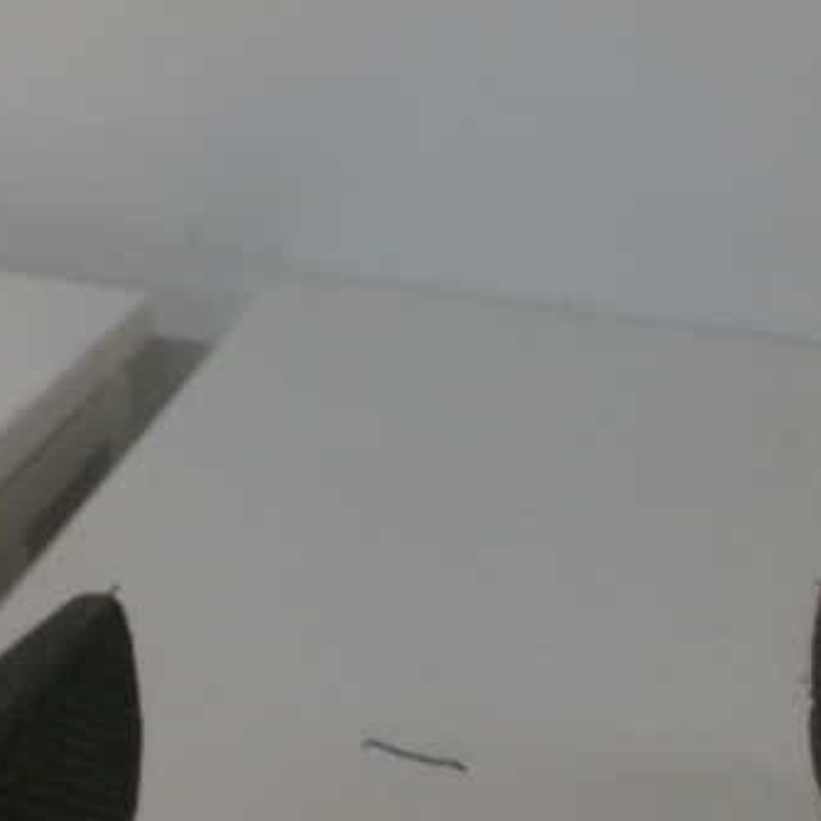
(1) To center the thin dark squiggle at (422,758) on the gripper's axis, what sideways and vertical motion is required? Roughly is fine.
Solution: Adjust 1 cm left and 16 cm down.
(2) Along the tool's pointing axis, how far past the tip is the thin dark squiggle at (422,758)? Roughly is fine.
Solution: About 18 cm.
